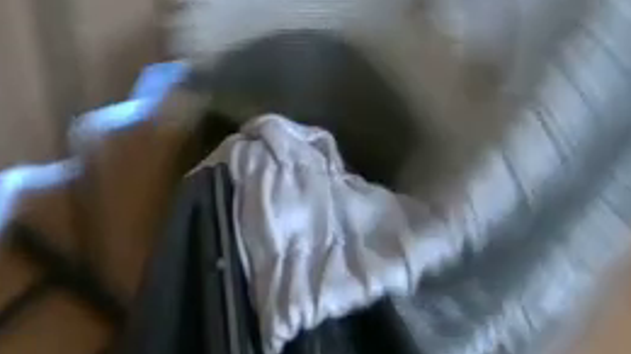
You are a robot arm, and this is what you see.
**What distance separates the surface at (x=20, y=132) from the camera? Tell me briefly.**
46.1 inches.

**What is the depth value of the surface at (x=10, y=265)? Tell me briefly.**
Depth: 45.9 inches.

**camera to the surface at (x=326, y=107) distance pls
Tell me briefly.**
48.9 inches.

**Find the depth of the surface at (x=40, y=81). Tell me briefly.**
45.3 inches or so.

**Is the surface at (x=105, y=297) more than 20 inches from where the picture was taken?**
yes

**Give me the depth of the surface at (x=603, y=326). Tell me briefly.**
Looks like 47.7 inches.

